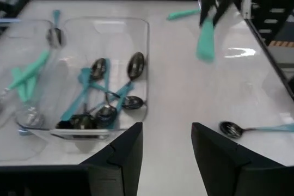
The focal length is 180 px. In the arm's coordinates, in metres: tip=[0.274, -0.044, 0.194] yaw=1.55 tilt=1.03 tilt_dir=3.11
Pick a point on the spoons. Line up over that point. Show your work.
Spoons: pixel (256, 129)
Spot straight below the gripper: (157, 193)
Error right in the image ≈ 0.186 m
Error up in the image ≈ 0.105 m
Image right, in the arm's axes = (cos(yaw), sin(yaw)) = (cos(1.55), sin(1.55)) = (0.021, 1.000)
Image up, in the arm's axes = (-sin(yaw), cos(yaw)) = (-1.000, 0.021)
Move = error right × image right + error up × image up = 0.186 × (0.021, 1.000) + 0.105 × (-1.000, 0.021) = (-0.101, 0.188) m
New position = tip + move = (0.274, -0.044) + (-0.101, 0.188) = (0.173, 0.144) m
Distance to move = √((-0.101)² + 0.188²) = 0.213 m
Lined up before moving (within 0.02 m)? 0.213 ≥ 0.02, so no
